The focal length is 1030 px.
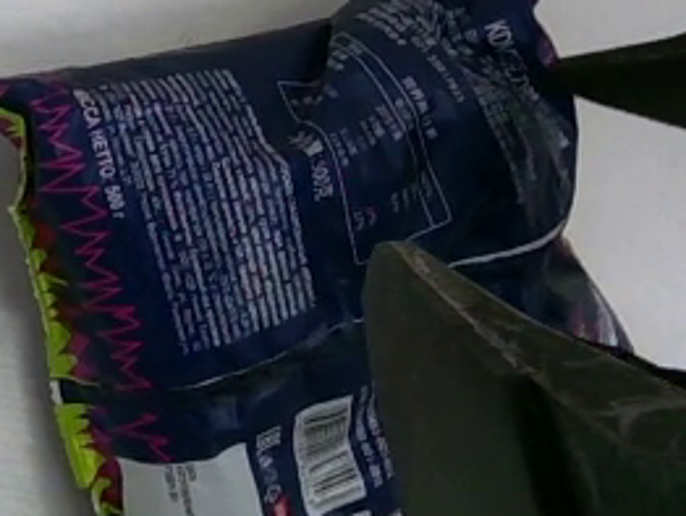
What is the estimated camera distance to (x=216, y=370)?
275 millimetres

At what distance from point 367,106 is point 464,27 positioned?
0.064 meters

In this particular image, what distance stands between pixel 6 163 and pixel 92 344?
6.1 cm

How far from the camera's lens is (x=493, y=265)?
1.018 feet

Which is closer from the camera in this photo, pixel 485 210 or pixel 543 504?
pixel 543 504

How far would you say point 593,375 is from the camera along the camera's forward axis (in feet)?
0.326

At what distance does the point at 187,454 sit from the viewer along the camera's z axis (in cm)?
28.1

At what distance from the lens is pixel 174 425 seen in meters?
0.277

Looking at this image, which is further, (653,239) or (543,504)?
(653,239)

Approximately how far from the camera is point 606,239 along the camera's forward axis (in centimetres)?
49.1

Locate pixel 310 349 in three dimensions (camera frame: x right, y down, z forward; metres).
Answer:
(-0.010, 0.025, 0.291)

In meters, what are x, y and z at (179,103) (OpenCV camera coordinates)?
(-0.042, -0.040, 0.261)

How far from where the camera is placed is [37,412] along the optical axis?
0.301m

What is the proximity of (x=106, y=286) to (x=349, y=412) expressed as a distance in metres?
0.087

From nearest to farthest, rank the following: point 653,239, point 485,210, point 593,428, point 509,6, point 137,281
1. point 593,428
2. point 137,281
3. point 485,210
4. point 509,6
5. point 653,239

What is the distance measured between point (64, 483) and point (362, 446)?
9.0 cm

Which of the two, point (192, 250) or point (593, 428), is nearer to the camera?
point (593, 428)

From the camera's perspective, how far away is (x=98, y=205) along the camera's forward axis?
9.90 inches

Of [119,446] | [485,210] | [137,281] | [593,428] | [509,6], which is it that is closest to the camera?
[593,428]

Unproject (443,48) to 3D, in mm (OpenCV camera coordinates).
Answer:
(29, -61, 308)

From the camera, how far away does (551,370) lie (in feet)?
0.327

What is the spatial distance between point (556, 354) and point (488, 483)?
0.014 m

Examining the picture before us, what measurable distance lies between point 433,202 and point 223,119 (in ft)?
0.216
